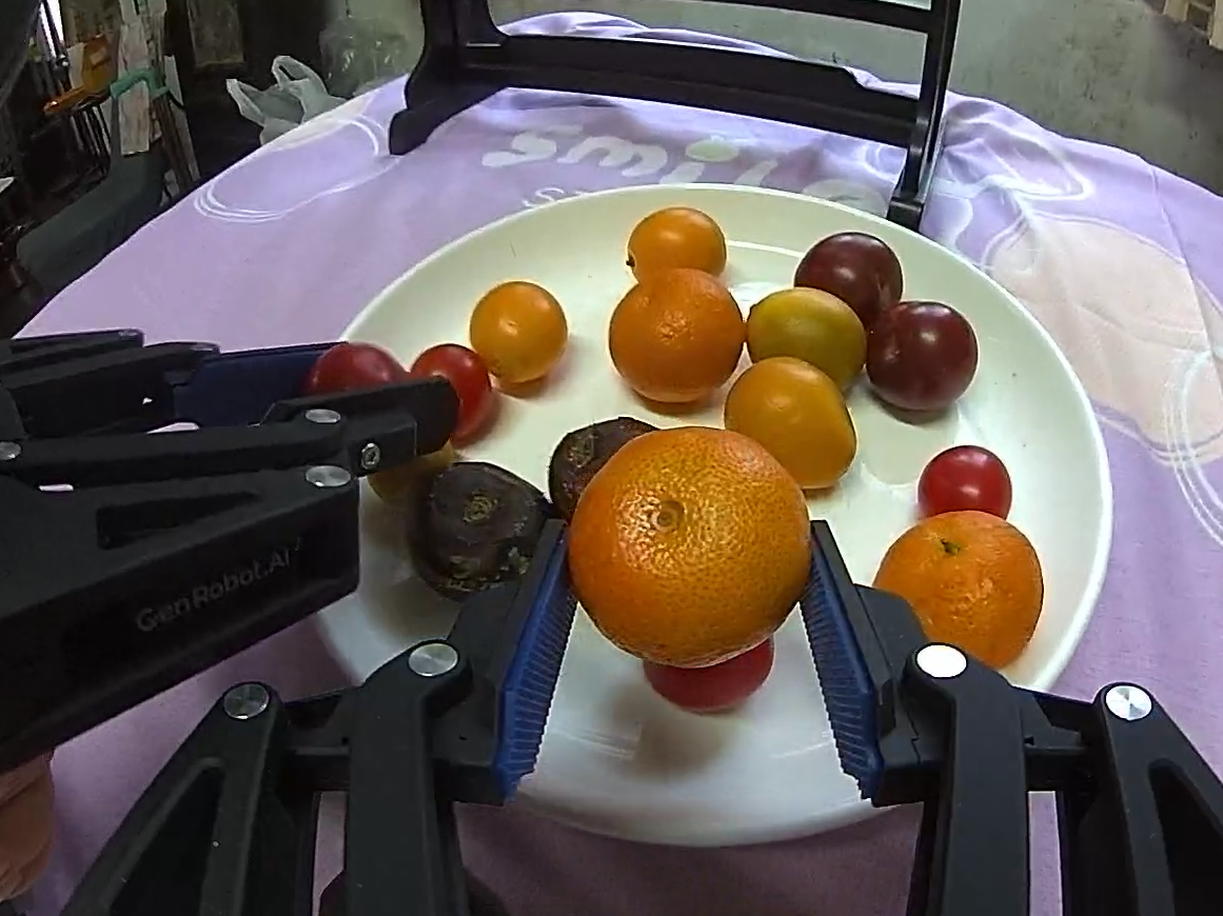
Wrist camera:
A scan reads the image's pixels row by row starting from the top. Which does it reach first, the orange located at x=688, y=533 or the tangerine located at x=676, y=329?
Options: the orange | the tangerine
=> the tangerine
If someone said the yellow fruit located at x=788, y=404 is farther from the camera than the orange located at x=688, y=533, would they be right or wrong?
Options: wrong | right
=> right
